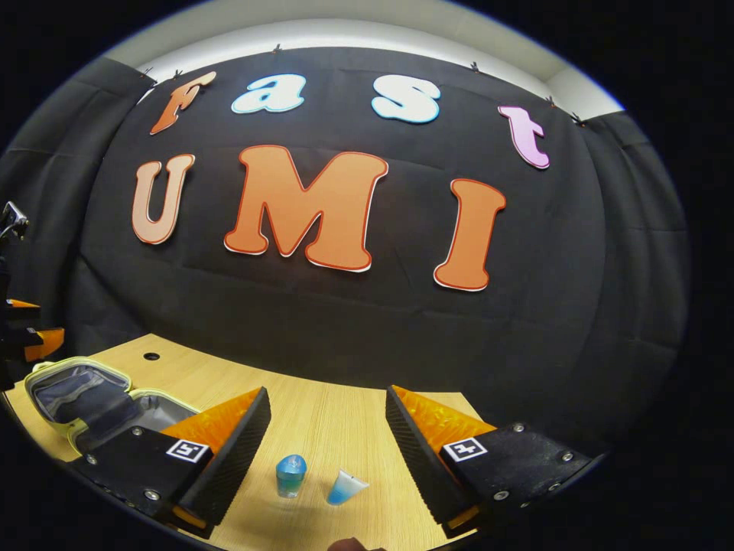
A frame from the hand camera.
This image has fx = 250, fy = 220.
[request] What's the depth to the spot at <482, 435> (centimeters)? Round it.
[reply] The depth of the spot at <482, 435> is 7 centimeters.
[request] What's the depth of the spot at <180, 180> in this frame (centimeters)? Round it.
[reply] Along the camera's viewing axis, the spot at <180, 180> is 50 centimeters out.
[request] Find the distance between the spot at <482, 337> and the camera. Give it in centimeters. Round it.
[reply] The range from the camera to the spot at <482, 337> is 63 centimeters.
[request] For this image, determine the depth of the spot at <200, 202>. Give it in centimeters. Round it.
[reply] The distance between the lens and the spot at <200, 202> is 52 centimeters.
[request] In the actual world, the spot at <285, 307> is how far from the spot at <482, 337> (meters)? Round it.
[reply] Between the spot at <285, 307> and the spot at <482, 337>, the distance is 0.55 meters.
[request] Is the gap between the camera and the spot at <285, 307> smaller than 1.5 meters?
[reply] Yes.
